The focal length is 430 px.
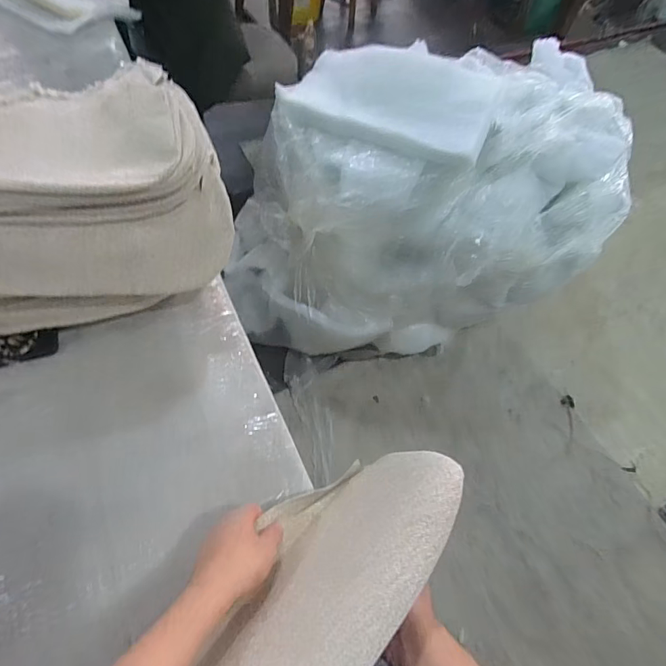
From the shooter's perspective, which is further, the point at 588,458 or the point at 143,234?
the point at 588,458

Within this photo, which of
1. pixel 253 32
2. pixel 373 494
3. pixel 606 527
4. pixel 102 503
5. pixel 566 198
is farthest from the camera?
pixel 253 32

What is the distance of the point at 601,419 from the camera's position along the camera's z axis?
1500 millimetres

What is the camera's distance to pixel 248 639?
0.410 metres

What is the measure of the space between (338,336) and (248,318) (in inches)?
14.33

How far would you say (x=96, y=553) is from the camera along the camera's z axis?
56.1cm

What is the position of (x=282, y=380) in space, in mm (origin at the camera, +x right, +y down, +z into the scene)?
(-179, 167, 1528)

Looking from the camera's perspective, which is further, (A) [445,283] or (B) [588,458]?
(B) [588,458]

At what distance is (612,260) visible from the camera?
1687mm

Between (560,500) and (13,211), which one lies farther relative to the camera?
(560,500)

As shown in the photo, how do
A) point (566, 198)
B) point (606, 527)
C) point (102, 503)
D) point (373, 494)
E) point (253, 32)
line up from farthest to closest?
point (253, 32) → point (606, 527) → point (566, 198) → point (102, 503) → point (373, 494)

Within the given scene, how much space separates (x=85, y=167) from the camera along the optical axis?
0.597 metres

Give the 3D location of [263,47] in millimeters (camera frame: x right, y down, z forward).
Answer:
(-266, -1098, 1649)

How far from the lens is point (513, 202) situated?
3.865 feet

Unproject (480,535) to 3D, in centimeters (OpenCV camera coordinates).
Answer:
(44.3, 60.7, 128.6)

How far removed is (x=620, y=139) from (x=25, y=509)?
5.074 ft

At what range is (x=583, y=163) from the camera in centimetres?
114.6

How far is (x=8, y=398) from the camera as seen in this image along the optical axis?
65.6cm

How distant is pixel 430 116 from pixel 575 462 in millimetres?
1177

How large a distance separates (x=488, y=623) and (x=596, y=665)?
0.957 feet

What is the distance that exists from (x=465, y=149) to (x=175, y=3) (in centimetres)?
100.2

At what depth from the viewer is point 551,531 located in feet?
4.279

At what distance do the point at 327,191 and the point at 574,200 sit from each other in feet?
2.258
